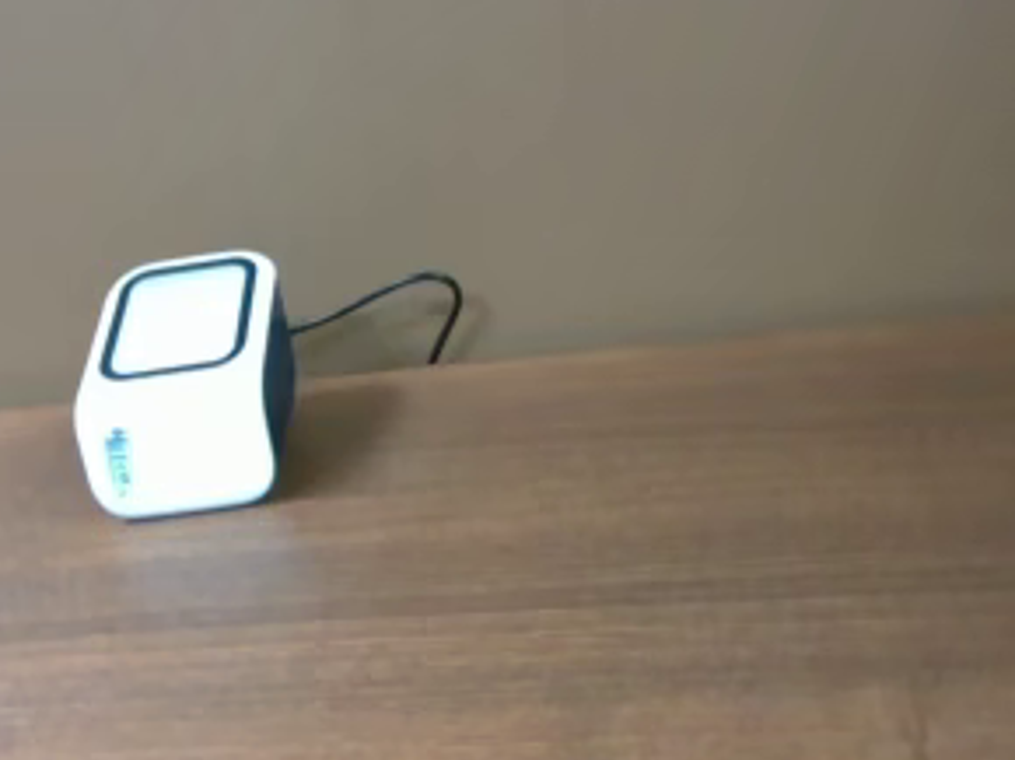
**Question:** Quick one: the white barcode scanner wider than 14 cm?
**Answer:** no

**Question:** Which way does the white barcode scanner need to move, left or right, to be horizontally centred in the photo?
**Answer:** right

